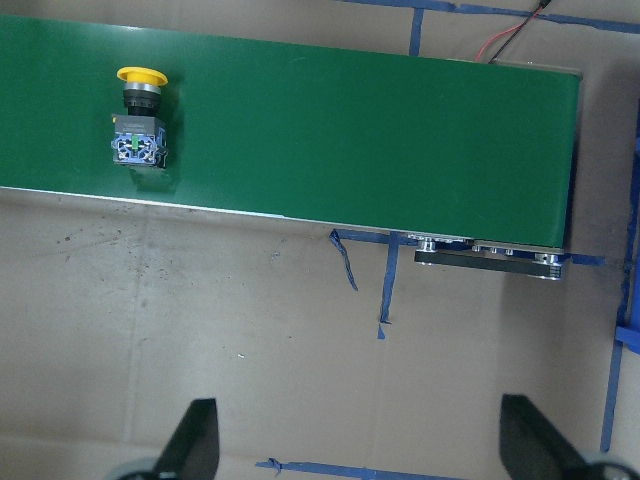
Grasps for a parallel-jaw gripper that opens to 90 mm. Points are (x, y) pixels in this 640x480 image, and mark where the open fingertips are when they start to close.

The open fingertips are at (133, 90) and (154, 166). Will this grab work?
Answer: No

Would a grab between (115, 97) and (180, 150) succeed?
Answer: Yes

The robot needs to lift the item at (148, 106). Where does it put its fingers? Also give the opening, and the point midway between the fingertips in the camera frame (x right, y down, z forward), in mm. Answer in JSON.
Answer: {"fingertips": [[111, 121], [176, 121]], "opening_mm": 56, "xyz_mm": [-155, -98, 394]}

